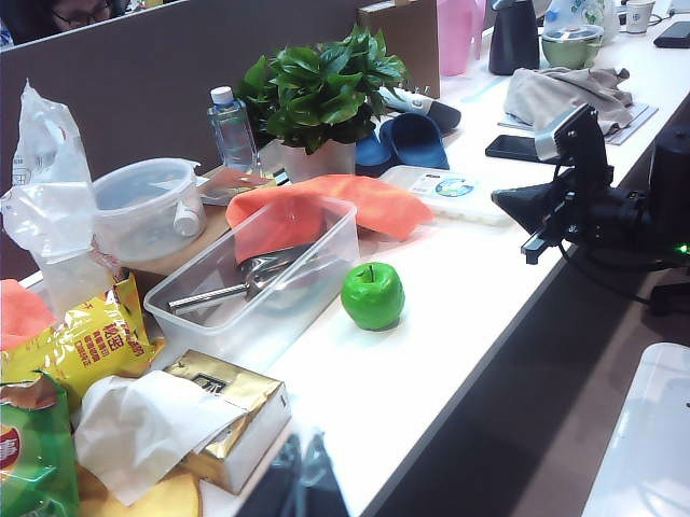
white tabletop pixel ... (473, 280)
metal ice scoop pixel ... (250, 276)
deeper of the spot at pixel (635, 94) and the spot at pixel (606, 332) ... the spot at pixel (606, 332)
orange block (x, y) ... can't see any orange block
